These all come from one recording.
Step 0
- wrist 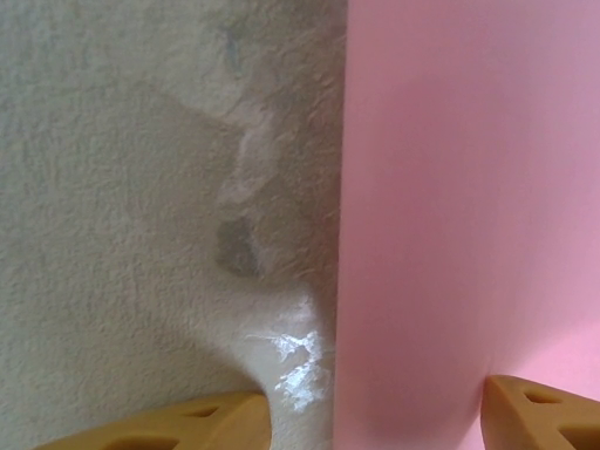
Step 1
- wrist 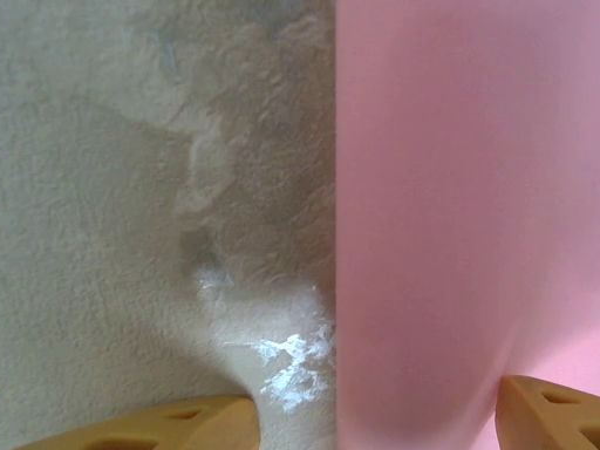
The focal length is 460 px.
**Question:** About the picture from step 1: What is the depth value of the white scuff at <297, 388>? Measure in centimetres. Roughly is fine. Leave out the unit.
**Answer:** 9

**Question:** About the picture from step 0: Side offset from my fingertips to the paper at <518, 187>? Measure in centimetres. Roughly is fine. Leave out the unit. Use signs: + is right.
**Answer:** 3

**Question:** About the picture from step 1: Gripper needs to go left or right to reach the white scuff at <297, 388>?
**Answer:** left

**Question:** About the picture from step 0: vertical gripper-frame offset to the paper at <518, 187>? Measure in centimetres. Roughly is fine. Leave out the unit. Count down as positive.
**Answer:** -4

